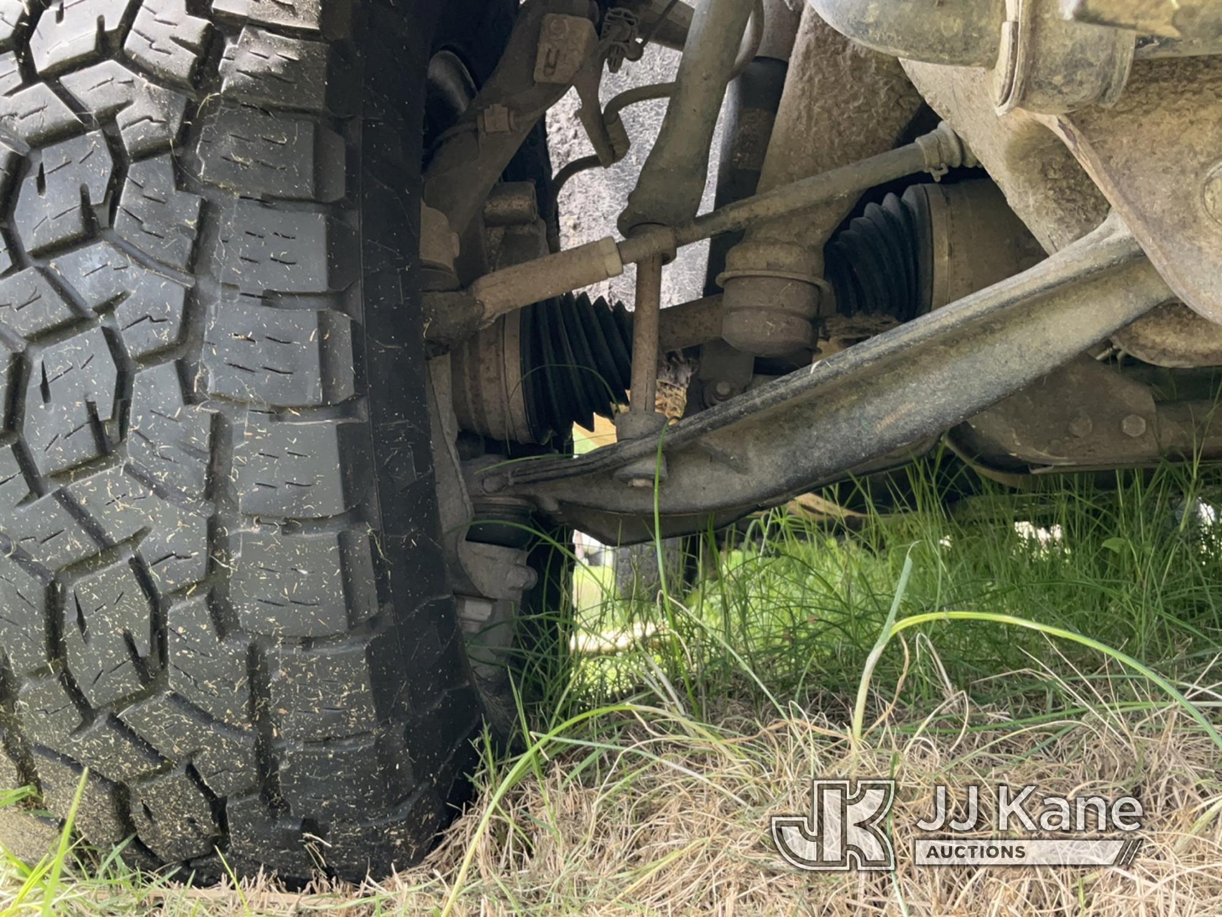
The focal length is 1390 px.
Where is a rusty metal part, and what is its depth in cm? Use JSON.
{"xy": [869, 390], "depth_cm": 89.0}
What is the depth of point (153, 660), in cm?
77.8
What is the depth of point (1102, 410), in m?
1.001
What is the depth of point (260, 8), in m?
0.759
